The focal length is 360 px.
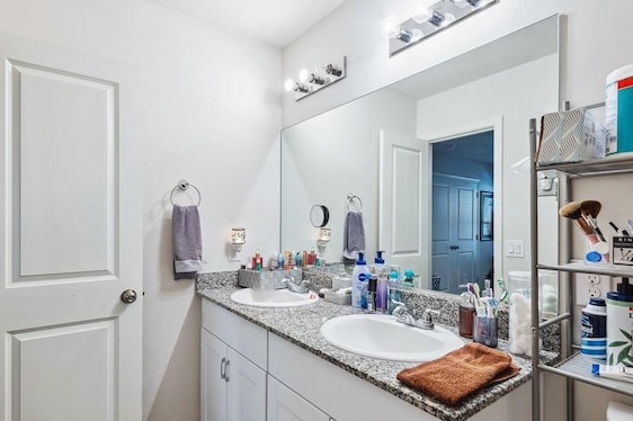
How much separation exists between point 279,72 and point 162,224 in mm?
1253

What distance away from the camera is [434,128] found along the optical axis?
1.53 m

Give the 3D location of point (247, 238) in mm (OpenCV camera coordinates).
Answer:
(-429, 172, 2198)

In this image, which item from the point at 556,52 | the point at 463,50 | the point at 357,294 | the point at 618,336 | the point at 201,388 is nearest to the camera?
the point at 618,336

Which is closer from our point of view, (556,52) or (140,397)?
(556,52)

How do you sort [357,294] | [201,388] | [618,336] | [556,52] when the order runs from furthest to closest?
[201,388]
[357,294]
[556,52]
[618,336]

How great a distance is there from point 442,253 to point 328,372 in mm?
702

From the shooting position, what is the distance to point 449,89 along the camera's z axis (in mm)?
1468

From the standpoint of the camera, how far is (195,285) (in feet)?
6.51

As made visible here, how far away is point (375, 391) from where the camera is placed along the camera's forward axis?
3.07 feet

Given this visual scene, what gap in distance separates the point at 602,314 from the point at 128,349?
5.86 ft

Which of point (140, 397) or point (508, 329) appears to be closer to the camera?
point (508, 329)

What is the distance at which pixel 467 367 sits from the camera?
0.91m

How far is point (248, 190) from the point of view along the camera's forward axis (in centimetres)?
222

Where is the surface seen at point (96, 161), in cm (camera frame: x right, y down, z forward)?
(-98, -22, 157)

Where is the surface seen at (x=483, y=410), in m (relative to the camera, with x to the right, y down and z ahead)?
(0.41, 0.49, 0.87)

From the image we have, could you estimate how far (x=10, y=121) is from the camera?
140 cm

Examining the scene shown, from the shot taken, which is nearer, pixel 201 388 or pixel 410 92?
pixel 410 92

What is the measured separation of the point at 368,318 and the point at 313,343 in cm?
36

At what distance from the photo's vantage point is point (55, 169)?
1.48 meters

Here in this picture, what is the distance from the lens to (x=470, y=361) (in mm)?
963

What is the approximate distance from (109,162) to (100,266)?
1.54ft

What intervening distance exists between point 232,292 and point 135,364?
1.86 feet
